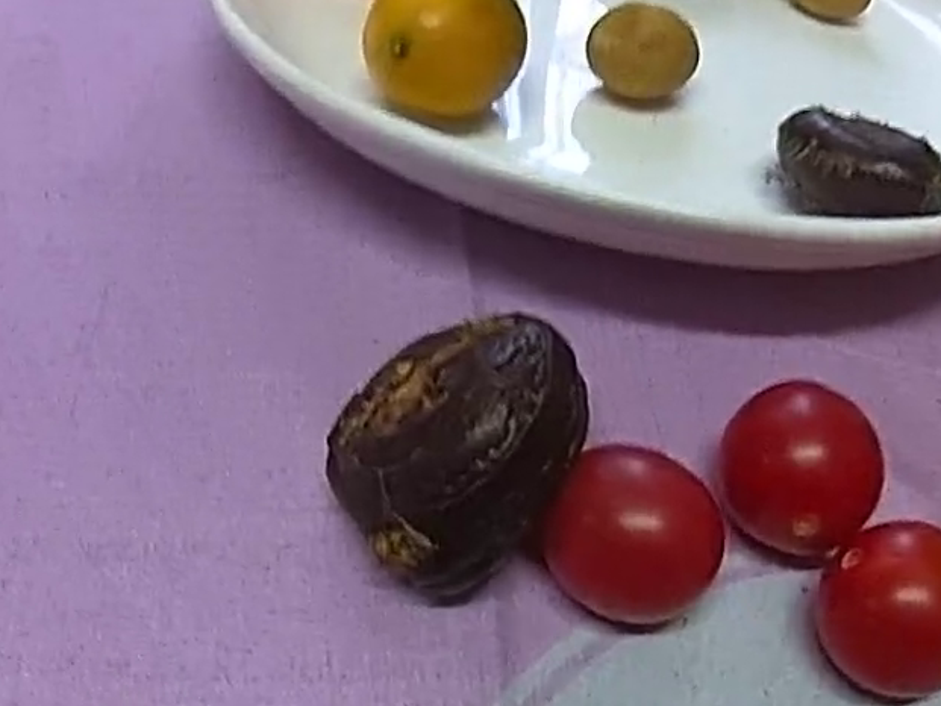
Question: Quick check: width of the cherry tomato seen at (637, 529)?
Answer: That'd be about 2.8 cm.

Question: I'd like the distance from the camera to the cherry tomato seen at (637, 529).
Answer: Estimated at 14.3 cm.

